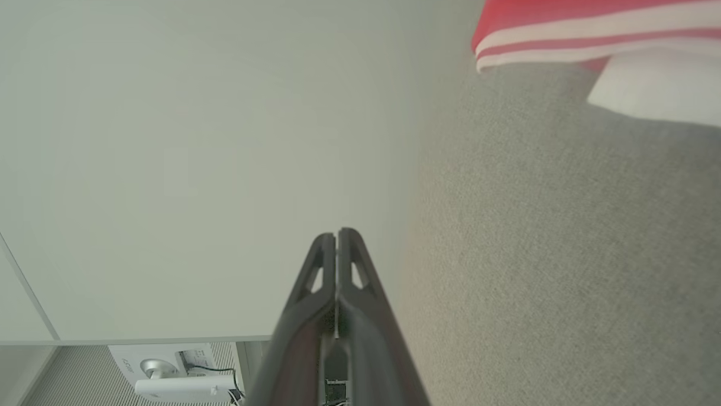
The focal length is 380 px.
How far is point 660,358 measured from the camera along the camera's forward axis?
14.8 centimetres

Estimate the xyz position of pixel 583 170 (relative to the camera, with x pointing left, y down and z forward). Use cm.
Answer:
(-10.6, -1.6, 18.6)

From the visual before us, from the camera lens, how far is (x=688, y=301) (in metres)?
0.139

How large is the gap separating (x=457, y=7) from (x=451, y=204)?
172mm

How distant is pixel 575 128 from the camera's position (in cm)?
19.1

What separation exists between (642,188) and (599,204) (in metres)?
0.022

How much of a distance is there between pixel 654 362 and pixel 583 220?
0.064 meters

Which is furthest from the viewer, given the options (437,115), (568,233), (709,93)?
(437,115)

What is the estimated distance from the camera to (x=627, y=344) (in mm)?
161

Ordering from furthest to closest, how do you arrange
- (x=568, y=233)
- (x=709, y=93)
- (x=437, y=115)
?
(x=437, y=115) → (x=568, y=233) → (x=709, y=93)

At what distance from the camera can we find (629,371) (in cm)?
16.0

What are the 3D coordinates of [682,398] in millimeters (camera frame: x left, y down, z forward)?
(-118, 72, 140)

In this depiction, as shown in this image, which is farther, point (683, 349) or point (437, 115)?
point (437, 115)

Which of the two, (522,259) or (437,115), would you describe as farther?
(437,115)

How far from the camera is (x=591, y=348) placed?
0.585ft

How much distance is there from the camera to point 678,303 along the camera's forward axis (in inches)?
5.61

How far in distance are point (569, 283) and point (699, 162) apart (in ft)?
0.261

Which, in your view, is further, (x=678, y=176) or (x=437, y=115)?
(x=437, y=115)

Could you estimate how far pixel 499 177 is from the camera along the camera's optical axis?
255mm

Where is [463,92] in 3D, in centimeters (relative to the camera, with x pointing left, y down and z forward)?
(-8.3, -9.0, 31.4)

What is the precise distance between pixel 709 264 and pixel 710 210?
0.018 m

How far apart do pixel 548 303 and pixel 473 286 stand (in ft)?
0.275

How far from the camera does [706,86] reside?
13.4cm
